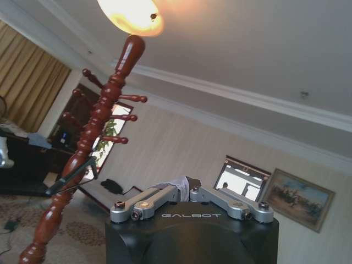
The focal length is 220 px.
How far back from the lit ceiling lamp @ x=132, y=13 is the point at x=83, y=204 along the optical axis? 2.40m.
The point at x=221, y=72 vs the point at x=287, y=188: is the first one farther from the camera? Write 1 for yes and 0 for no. 0
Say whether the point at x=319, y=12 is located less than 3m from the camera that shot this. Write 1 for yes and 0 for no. 1
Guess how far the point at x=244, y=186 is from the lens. 3.42m.
